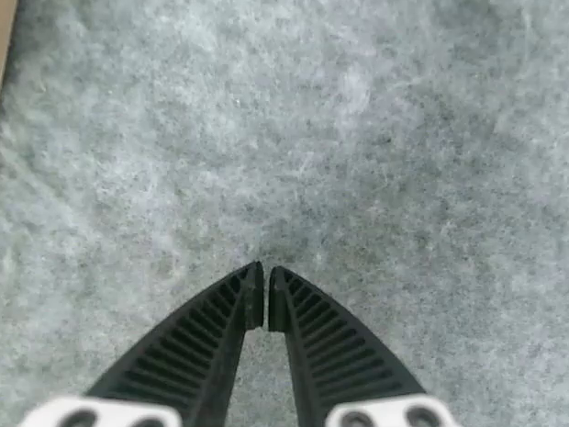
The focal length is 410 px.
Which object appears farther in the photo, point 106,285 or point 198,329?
point 106,285

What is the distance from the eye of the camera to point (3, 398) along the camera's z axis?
132mm

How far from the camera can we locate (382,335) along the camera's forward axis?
13.9 cm

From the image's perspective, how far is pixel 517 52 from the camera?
0.134 meters

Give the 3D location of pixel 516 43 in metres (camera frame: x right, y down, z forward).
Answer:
(0.075, -0.055, 0.133)

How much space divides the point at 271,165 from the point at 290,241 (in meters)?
0.025

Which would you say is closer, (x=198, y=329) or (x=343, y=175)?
(x=198, y=329)

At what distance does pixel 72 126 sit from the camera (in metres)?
0.126

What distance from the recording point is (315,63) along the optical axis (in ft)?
0.425

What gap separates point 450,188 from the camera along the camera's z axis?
136mm

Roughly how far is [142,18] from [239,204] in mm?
62

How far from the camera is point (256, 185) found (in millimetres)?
131

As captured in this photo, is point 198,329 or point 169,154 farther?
point 169,154

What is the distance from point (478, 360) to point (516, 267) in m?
0.035

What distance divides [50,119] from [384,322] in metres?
0.123

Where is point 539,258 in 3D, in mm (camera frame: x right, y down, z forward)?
(88, 16, 142)

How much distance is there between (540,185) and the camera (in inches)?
5.47

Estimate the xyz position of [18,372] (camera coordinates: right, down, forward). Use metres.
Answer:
(-0.083, 0.050, 0.132)

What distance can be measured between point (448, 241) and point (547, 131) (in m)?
0.049

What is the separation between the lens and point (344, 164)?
0.436 ft

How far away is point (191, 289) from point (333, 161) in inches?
2.41
